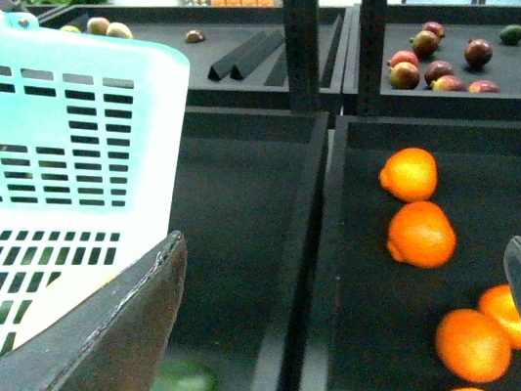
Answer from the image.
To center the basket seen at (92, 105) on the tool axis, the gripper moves 20.2 centimetres left and 5.8 centimetres down.
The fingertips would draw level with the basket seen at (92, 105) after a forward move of 24.2 centimetres.
